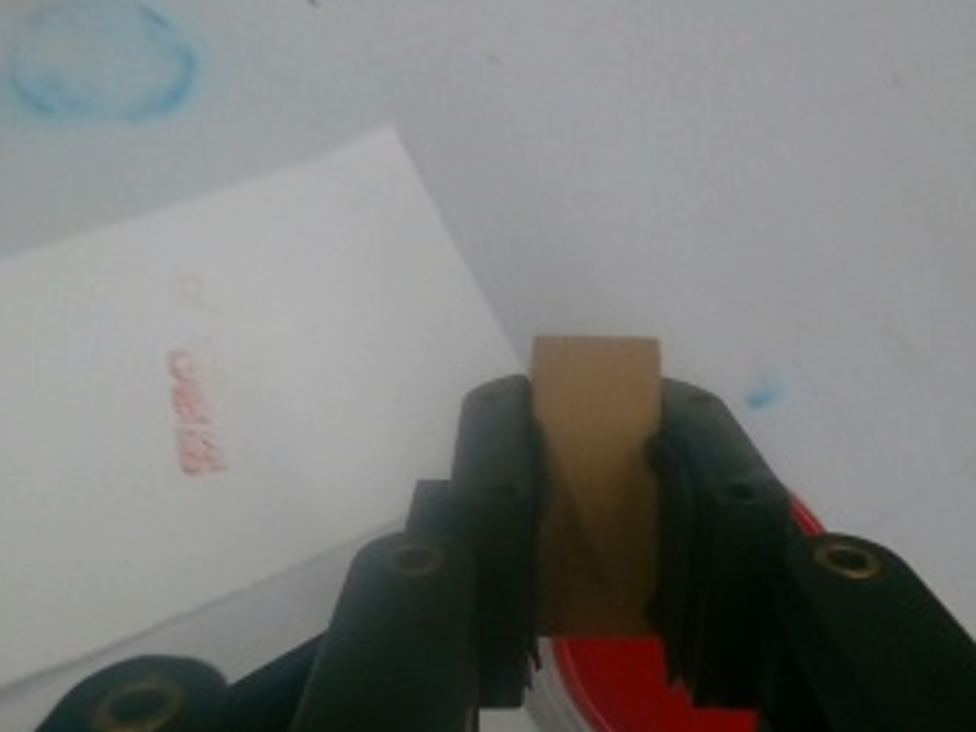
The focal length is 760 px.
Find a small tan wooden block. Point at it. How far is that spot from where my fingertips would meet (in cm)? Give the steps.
Where the fingertips would meet: pixel (583, 464), depth ~ 11.2 cm
Small tan wooden block: pixel (592, 387), depth ~ 10.0 cm
Forward = object depth - fingertip depth = 10.0 - 11.2 = -1.2 cm
Right of the fingertips ~ 0.0 cm
Down from the fingertips ~ -1.1 cm
Distance = sqrt(forward**2 + right**2 + down**2) = sqrt((-1.2)**2 + 0.0**2 + (-1.1)**2) = 1.6 cm
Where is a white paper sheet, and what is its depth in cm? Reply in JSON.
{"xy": [152, 401], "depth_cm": 18.6}
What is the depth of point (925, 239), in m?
0.245
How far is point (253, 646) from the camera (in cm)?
17.3
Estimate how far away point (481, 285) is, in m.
0.211
